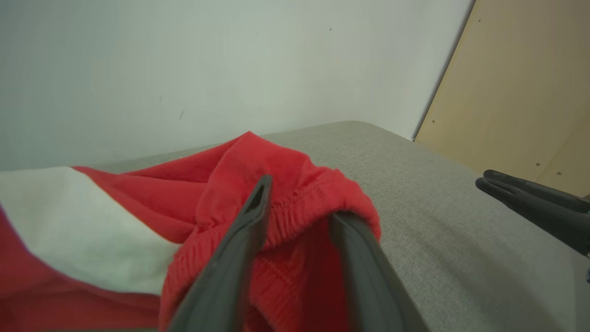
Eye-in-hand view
<question>How far is the spot at pixel (199, 76) from me, looking through this camera in cm? Answer in JSON.</question>
<answer>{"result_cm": 44.0}</answer>
<question>What's the range from the camera to the spot at pixel (145, 123) in cm? Answer in JSON.</question>
<answer>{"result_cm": 41.3}</answer>
<question>how far between the spot at pixel (94, 12) and the spot at pixel (148, 67)
(Unit: cm) Answer in JSON.</question>
<answer>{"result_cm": 9.8}</answer>
<question>From this vantage point, how far off is the spot at pixel (94, 12) in cm? Answer in JSON.</question>
<answer>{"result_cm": 30.7}</answer>
<question>What's the spatial distance between the spot at pixel (261, 16) and the spot at pixel (81, 50) in cm? Answer in JSON.</question>
<answer>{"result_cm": 31.3}</answer>
